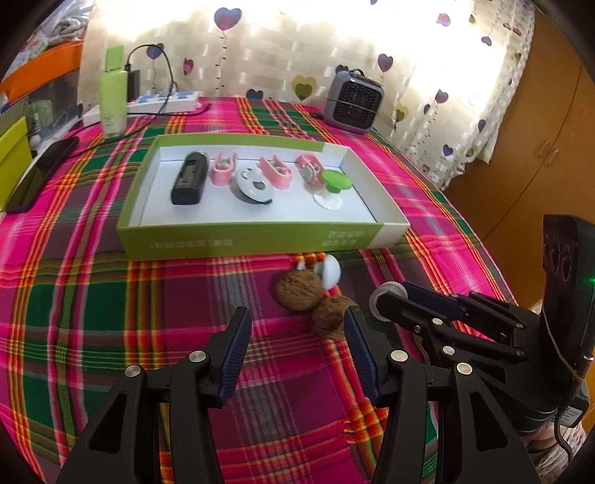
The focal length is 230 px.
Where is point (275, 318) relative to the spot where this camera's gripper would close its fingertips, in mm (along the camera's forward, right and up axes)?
(17, -14, -8)

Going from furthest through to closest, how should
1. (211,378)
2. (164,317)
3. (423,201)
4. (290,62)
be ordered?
(290,62) → (423,201) → (164,317) → (211,378)

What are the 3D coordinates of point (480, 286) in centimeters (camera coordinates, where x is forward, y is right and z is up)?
(23.4, 24.6, -4.4)

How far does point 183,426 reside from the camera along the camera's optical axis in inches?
1.70

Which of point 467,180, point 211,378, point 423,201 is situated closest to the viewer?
point 211,378

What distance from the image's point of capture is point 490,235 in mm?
755

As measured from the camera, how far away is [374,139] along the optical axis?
18.51 inches

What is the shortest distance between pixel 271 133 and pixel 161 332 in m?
0.319

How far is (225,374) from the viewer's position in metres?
0.070

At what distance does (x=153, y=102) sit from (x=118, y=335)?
1.327 feet

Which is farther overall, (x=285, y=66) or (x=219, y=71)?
(x=285, y=66)

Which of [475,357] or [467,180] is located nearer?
[475,357]

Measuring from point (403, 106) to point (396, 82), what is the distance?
11.7 centimetres

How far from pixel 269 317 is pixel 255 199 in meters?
0.105

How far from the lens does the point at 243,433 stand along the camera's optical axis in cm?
9.6

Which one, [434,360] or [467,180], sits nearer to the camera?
[434,360]

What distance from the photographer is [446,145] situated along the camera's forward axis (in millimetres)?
709

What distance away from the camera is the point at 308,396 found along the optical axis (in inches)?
4.70

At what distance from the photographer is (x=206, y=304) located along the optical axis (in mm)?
140

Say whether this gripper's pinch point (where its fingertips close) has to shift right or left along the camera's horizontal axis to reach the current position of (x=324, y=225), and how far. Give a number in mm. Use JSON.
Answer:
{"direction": "right", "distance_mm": 20}

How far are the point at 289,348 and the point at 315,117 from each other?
1.594ft

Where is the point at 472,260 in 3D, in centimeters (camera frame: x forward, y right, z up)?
(26.6, 25.9, -1.0)

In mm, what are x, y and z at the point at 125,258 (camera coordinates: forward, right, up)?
(139, -130, -4)

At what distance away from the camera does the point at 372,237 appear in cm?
19.6

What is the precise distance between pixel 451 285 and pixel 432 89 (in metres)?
0.703

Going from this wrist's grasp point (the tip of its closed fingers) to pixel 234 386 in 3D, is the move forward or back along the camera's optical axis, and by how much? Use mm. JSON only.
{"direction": "back", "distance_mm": 53}

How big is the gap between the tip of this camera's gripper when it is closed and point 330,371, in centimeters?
4.6
